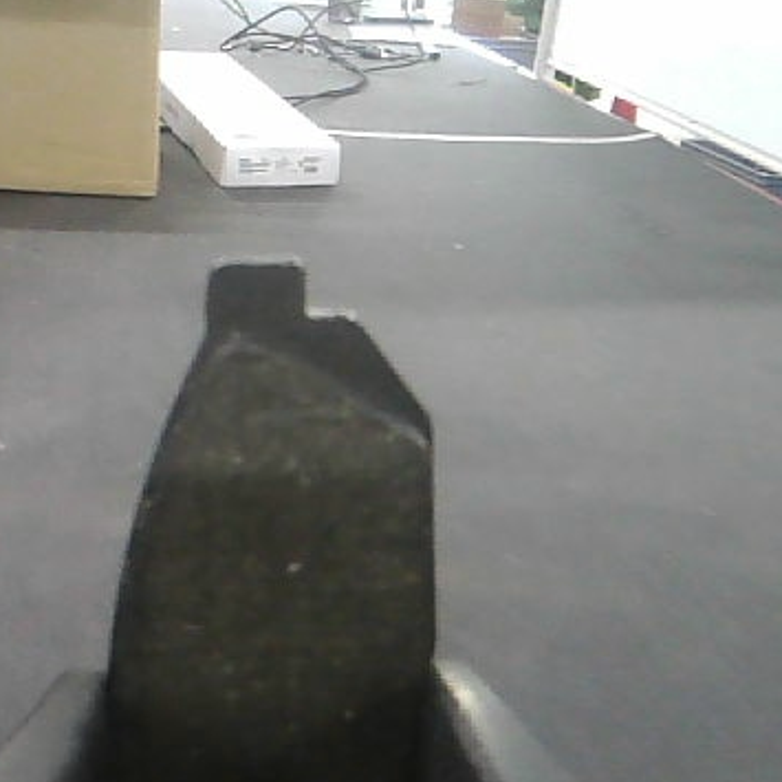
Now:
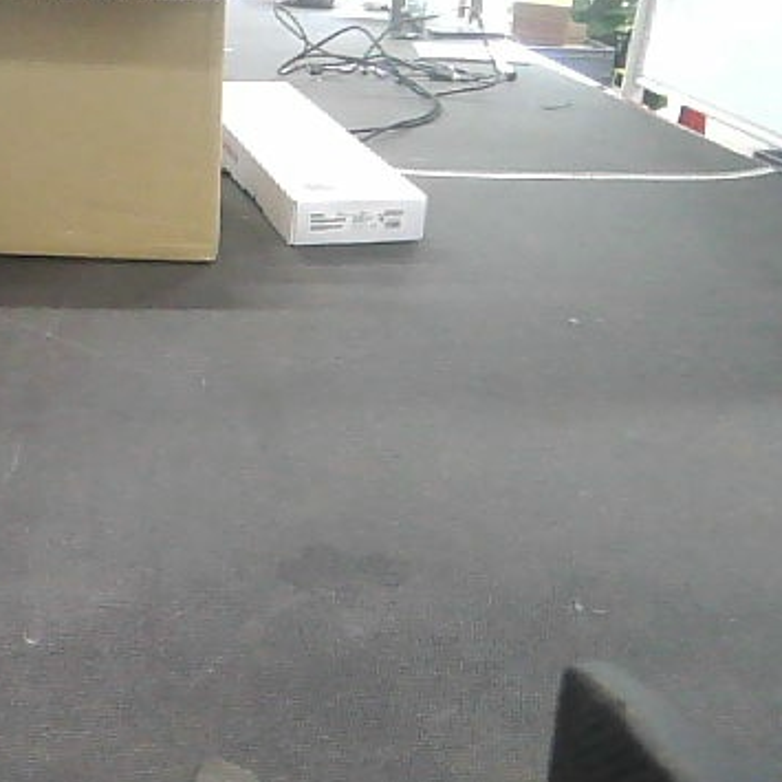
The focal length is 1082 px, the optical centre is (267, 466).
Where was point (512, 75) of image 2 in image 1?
[435, 56]
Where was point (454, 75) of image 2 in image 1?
[382, 54]
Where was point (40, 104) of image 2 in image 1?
[2, 55]
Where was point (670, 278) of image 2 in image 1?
[546, 217]
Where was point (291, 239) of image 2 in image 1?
[223, 181]
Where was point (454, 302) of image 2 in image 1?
[359, 231]
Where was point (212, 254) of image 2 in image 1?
[152, 190]
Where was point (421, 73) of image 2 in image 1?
[353, 52]
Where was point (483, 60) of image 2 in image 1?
[410, 42]
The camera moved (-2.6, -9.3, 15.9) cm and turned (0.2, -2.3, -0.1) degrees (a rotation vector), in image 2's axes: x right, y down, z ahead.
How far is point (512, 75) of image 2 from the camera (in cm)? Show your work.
In image 1: (435, 56)
Lens distortion: small
With the camera's turn undone = (435, 56) rotated by (-0.2, 2.3, 0.1) degrees = (480, 58)
Disparity in x = 480 − 512 = -32 px
Pixels from centre = 480 − 267 = 213 px
Depth = (focal length × move right − pixels from centre × move ahead) / disparity = (1082 × (-2.6) − 213 × 15.9) / (-32) = (-2813.2 − 3386.7) / (-32) = -6199.9 / (-32) = 193.7 cm
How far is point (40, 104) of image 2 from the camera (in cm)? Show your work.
In image 1: (2, 55)
Lens distortion: small
With the camera's turn undone = (2, 55) rotated by (-0.2, 2.3, 0.1) degrees = (49, 63)
Disparity in y = 63 − 104 = -41 px
Pixels from centre = 63 − 466 = -403 px
Depth = (focal length × move down − pixels from centre × move ahead) / disparity = (1082 × (-9.3) − (-403) × 15.9) / (-41) = (-10062.6 − (-6407.7)) / (-41) = -3654.9 / (-41) = 89.1 cm
